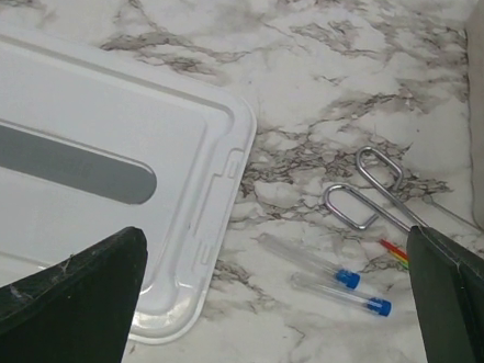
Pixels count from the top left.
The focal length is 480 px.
Input: What advance is still needed to bring the fingertips level with the lid at pixel (21, 144)? A rough figure will do.
Output: 171 mm
Input: how far left-right is the lid at pixel (21, 144) relative to the hand
A rough figure will do.
Output: 205 mm to the left
